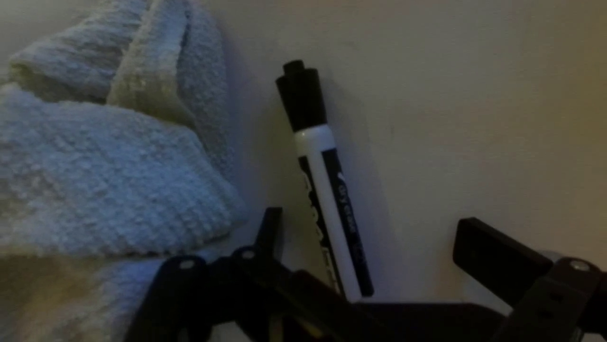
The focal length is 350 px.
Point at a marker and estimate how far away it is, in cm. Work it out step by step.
Pixel: (298, 83)
Edges: (306, 186), (343, 176)
Apparent span = √((343 − 306)² + (186 − 176)²) = 38 px
Physical span ≈ 1.6 cm
Distance from the camera = focal length × physical span ÷ apparent span = 350 × 1.6 ÷ 38 = 14.7 cm
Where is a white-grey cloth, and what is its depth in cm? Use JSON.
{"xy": [119, 191], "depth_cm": 10.8}
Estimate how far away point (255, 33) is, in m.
0.155
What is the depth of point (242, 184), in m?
0.160
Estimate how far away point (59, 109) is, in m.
0.110
